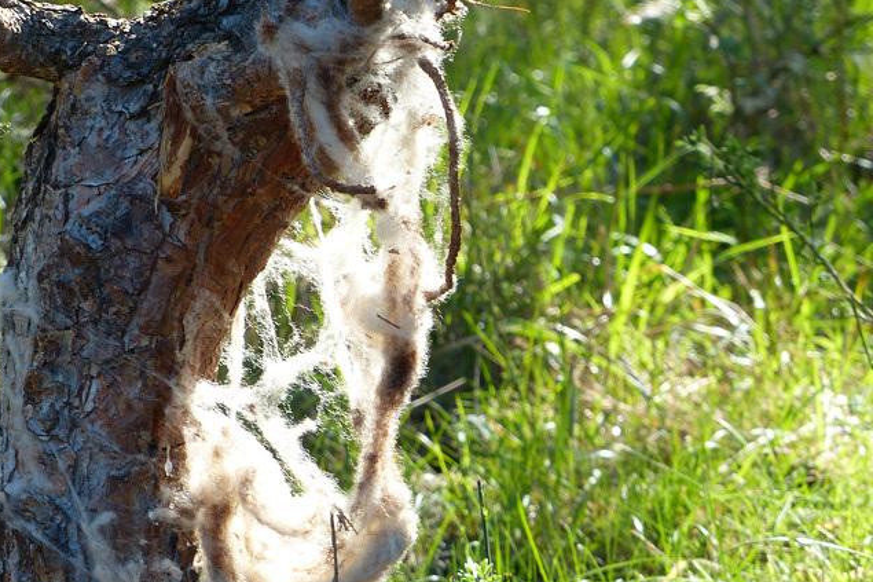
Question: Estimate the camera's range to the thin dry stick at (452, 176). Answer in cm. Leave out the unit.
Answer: 106.2

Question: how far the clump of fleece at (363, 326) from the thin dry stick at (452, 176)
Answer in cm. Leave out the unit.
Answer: 12.5

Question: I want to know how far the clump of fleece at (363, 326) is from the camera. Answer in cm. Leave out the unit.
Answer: 111.8

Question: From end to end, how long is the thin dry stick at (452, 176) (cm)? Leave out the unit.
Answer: 14.3

